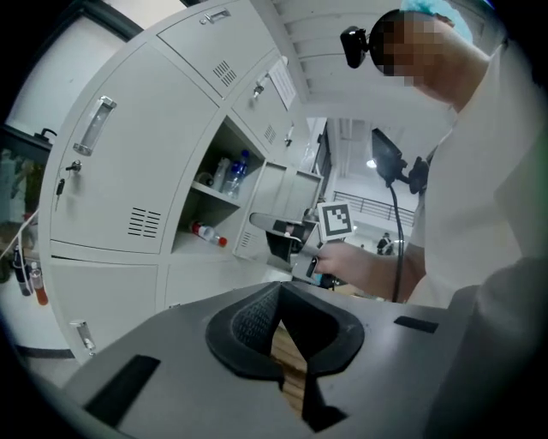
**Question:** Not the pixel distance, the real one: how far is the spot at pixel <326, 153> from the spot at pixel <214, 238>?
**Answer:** 5.259 m

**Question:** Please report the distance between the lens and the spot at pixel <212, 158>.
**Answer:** 0.646 m

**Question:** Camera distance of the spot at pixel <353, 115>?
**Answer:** 1.165 m

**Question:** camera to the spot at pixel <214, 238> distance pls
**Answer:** 0.560 m

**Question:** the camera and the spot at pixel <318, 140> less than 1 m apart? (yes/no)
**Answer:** No

